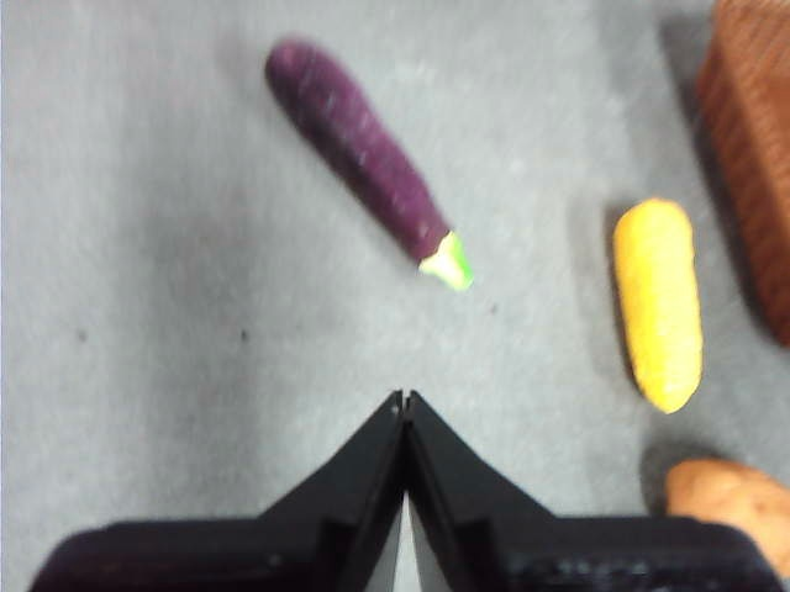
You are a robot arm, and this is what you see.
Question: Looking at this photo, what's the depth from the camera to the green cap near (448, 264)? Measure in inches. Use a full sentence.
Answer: In this image, the depth of the green cap near (448, 264) is roughly 12.0 in.

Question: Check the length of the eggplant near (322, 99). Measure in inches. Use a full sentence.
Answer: Based on the photo, the length of the eggplant near (322, 99) is estimated at 6.7 in.

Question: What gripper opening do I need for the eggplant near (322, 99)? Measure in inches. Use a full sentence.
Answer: From the image, the width of the eggplant near (322, 99) is estimated at 1.4 in.

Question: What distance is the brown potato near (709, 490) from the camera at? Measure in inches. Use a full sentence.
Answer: Looking through the camera, the brown potato near (709, 490) is about 11.8 in away.

